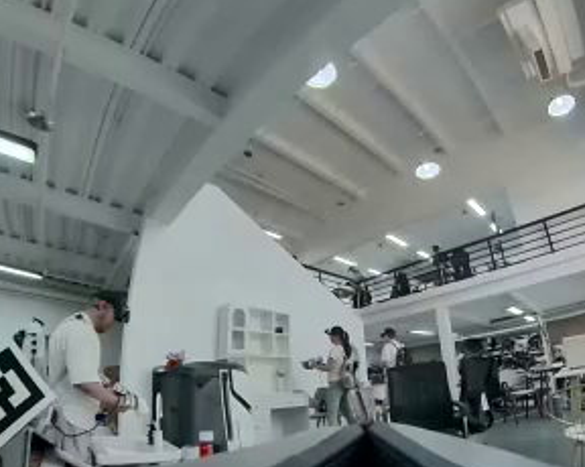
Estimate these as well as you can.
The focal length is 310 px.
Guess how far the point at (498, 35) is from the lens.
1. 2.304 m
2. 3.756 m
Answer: 2.
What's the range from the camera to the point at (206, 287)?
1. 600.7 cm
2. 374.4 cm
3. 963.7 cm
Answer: 2.
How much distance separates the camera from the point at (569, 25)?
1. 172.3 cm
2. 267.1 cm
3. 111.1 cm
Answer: 2.
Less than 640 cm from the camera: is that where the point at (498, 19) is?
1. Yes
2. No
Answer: 1.
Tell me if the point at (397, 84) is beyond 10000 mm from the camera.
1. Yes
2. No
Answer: 2.
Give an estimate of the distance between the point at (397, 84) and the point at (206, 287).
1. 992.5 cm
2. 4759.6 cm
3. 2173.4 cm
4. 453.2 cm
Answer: 4.
